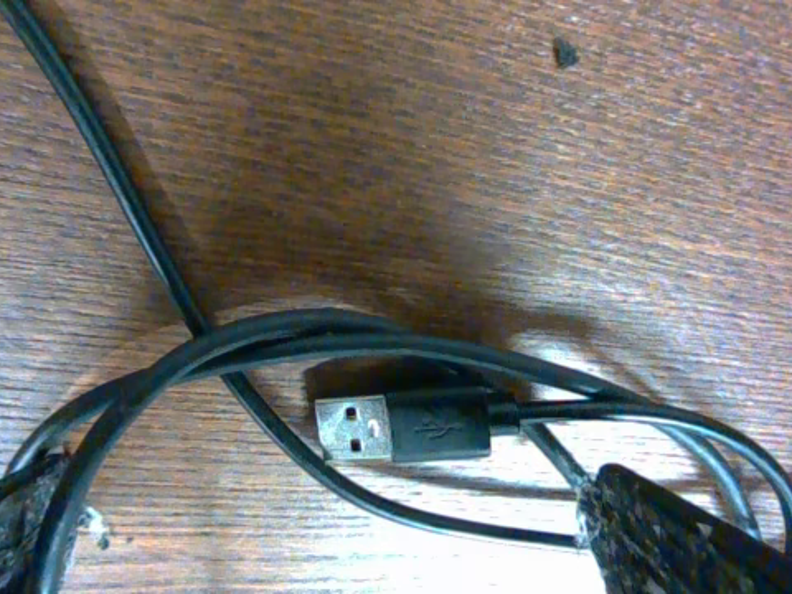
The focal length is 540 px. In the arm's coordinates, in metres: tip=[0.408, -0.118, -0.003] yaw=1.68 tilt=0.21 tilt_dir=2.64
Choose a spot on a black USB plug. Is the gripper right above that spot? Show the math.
Black USB plug: at (421, 426)
Spot straight below the gripper: (335, 467)
Offset right in the image: about 0.014 m
Offset up in the image: about 0.011 m
Image right, in the arm's axes = (cos(yaw), sin(yaw)) = (cos(1.68), sin(1.68)) = (-0.109, 0.994)
Image up, in the arm's axes = (-sin(yaw), cos(yaw)) = (-0.994, -0.109)
Move = offset right * image right + offset up * image up = 0.014 * (-0.109, 0.994) + 0.011 * (-0.994, -0.109) = (-0.012, 0.013) m
Target = tip + move = (0.408, -0.118) + (-0.012, 0.013) = (0.396, -0.105) m
Length of the move = sqrt((-0.012)^2 + 0.013^2) = 0.018 m
Lined up (within 0.02 m)? 0.018 < 0.02, so yes
